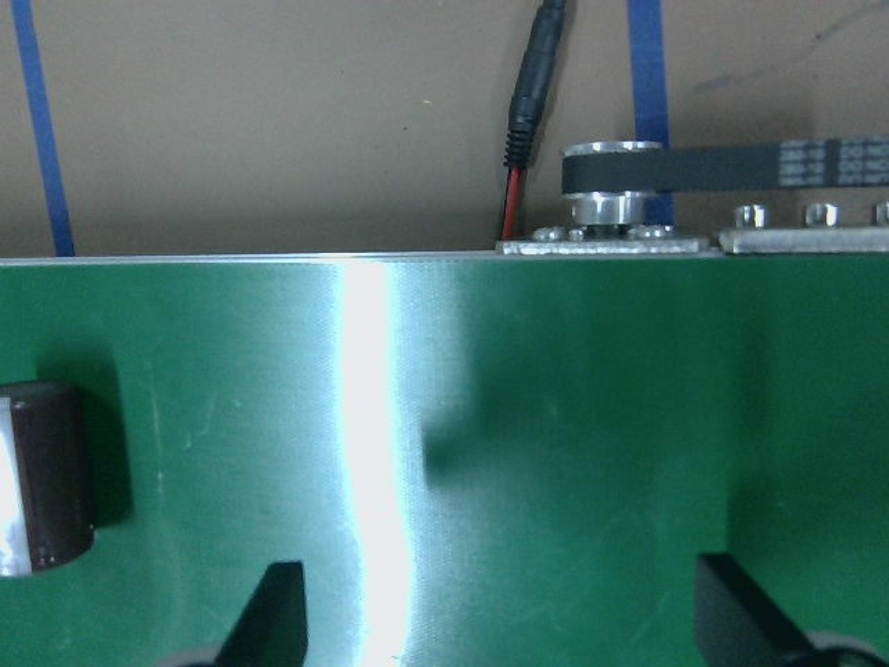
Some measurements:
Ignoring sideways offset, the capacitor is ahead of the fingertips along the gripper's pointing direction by 3.4 centimetres.
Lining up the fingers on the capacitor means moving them 13.2 centimetres to the left and 0.4 centimetres up.
